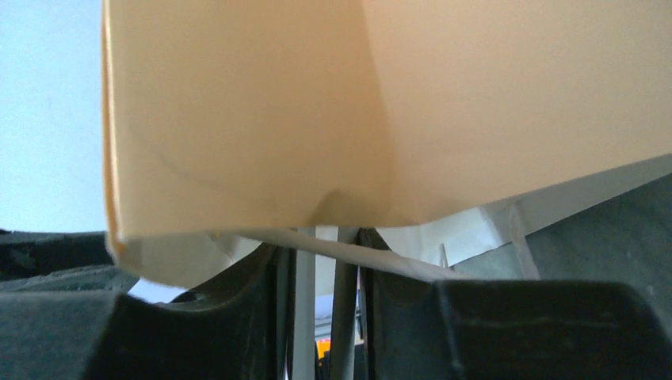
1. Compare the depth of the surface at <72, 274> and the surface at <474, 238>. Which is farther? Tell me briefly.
The more distant is the surface at <72, 274>.
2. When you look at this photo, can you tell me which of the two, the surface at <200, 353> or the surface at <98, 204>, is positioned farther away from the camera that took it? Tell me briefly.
The surface at <98, 204>, by depth.
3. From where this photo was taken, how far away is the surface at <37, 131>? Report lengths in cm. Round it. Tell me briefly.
47 cm from the camera.
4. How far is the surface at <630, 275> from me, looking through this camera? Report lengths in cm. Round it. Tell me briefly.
8 cm.
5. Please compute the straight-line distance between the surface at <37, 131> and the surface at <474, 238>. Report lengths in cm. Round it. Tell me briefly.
Roughly 58 cm in a straight line.
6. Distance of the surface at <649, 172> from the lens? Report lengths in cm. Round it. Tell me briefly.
Depth: 7 cm.
